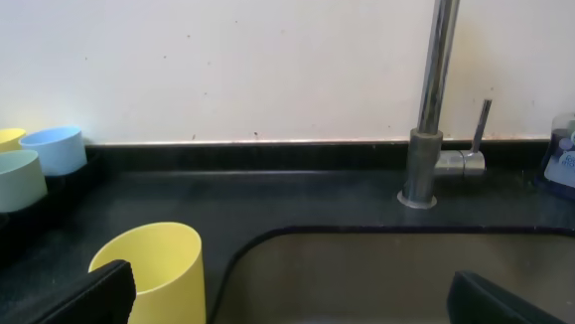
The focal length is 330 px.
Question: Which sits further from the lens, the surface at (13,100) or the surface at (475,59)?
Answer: the surface at (13,100)

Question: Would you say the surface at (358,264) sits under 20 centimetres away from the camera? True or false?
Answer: false

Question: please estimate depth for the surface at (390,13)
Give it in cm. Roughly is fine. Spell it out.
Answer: forty-two centimetres

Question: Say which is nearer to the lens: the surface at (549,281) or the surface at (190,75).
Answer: the surface at (549,281)

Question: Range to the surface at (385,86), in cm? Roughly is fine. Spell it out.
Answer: forty-six centimetres

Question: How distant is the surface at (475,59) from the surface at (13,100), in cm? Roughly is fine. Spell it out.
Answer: sixty-eight centimetres

